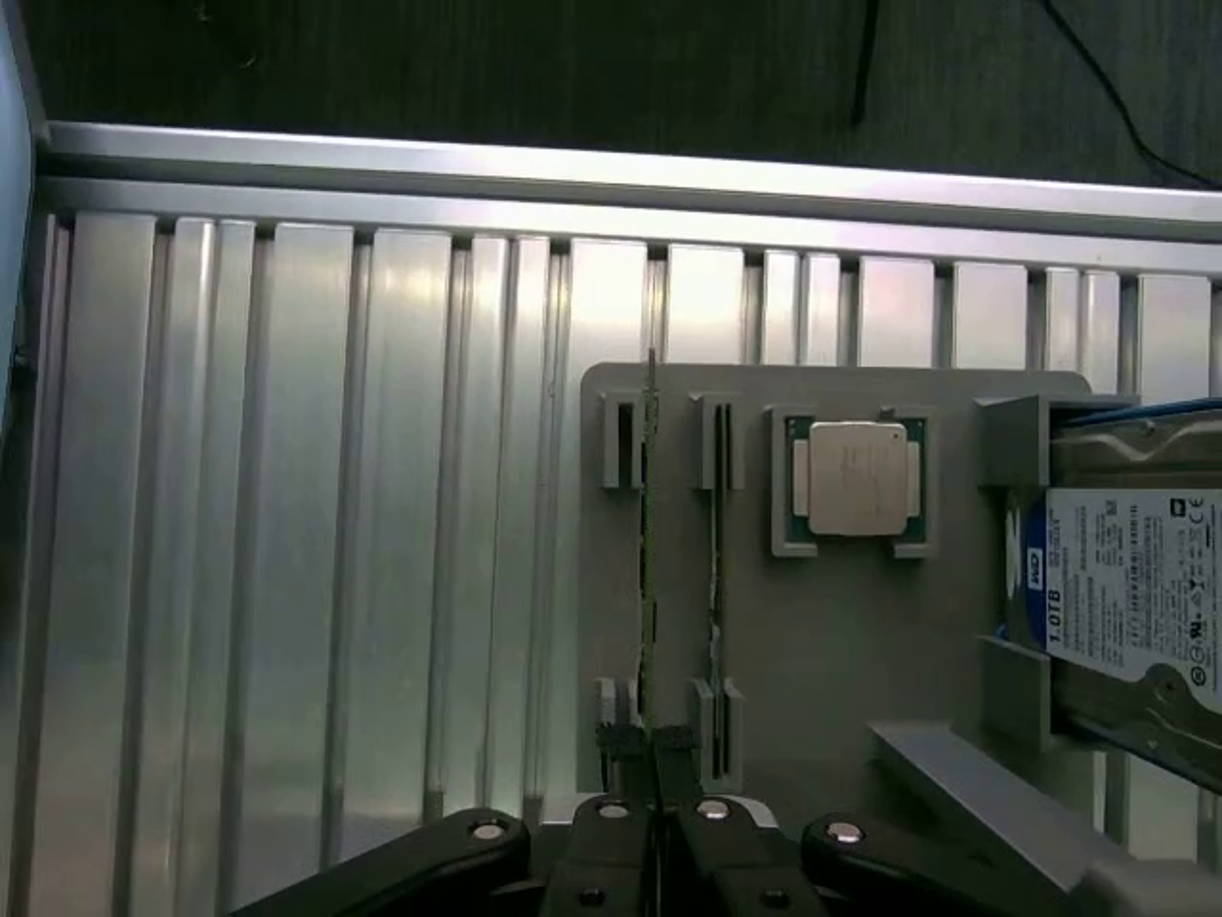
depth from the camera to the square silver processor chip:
29 centimeters
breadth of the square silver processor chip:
4 centimeters
